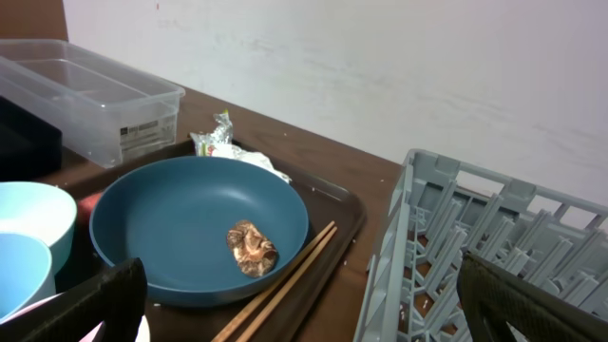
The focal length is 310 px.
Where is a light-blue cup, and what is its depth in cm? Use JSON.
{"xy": [26, 259], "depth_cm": 19.6}
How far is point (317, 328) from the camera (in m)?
0.271
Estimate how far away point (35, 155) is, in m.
0.361
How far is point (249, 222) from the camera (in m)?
0.327
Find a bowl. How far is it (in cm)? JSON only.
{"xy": [167, 212], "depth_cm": 34.7}
